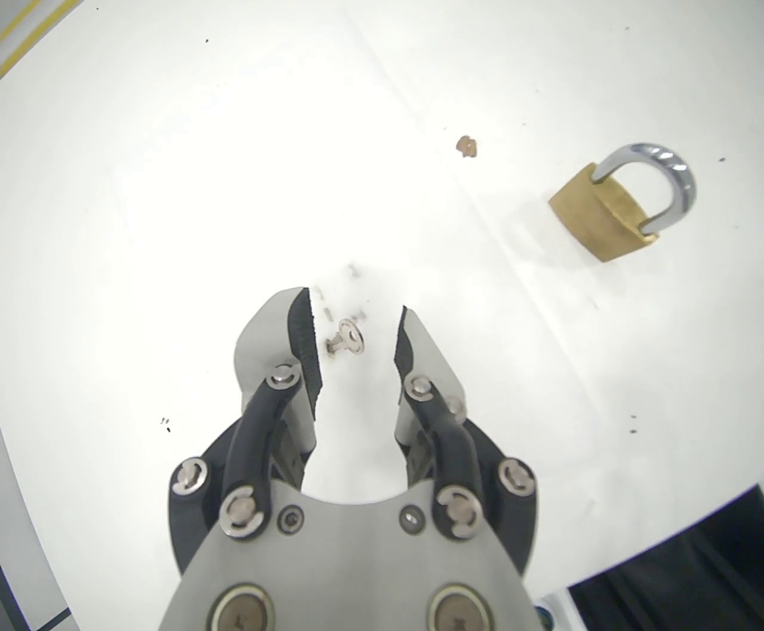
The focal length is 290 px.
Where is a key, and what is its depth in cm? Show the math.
Location: (344, 340)
Edges: (343, 319), (345, 349)
Size in pixels = √((345 − 343)² + (349 − 319)²) = 30 px
True size ≈ 1.8 cm
Depth = focal length × true size / size in pixels = 290 × 1.8 / 30 = 17.4 cm
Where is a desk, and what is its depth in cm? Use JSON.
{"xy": [180, 180], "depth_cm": 19.1}
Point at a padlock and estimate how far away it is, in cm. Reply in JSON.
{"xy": [609, 216], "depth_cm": 12.3}
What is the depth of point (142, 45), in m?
0.20
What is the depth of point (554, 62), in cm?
15.8
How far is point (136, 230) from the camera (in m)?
0.19
